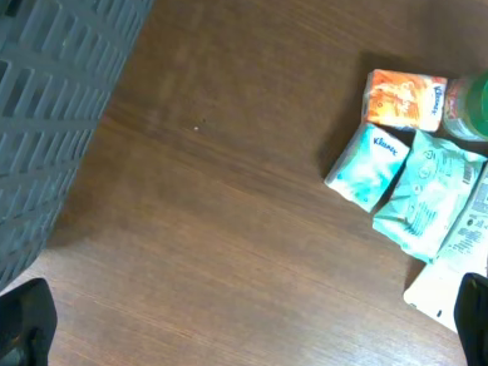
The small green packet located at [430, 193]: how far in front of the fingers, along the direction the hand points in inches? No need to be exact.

Roughly 10 inches ahead of the tips.

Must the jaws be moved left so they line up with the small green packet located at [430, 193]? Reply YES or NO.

NO

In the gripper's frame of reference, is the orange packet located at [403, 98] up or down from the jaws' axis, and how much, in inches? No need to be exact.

The gripper's vertical error to the orange packet located at [403, 98], expressed in its own frame, is 2 inches down.

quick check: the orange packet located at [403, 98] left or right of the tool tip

Right, as far as I can tell.

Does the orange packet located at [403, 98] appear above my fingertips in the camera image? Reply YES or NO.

YES.

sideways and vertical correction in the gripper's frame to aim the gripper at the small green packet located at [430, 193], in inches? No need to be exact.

The sideways and vertical offset from the gripper's axis to the small green packet located at [430, 193] is 6 inches to the right and 5 inches down.

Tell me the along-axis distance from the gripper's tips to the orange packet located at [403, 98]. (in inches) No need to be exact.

The orange packet located at [403, 98] is 12 inches ahead.

